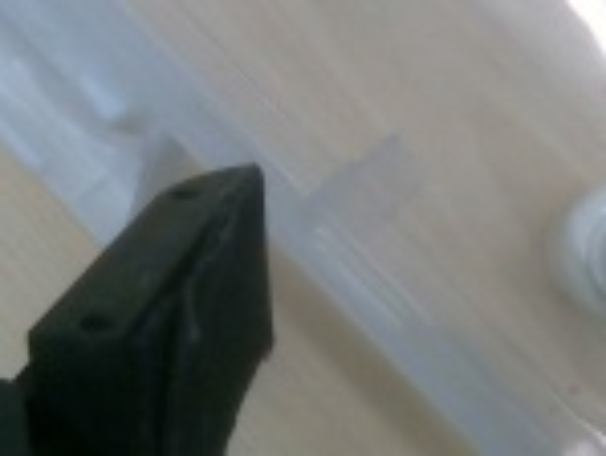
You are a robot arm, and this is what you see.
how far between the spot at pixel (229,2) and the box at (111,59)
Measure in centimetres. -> about 10.7 cm
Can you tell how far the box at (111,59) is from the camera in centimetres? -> about 14.2 cm
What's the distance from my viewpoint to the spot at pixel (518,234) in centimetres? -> about 22.7 cm
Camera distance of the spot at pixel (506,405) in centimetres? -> about 22.9 cm
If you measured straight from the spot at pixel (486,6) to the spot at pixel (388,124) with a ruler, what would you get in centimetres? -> about 4.1 cm
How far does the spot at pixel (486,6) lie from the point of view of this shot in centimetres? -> about 22.8 cm
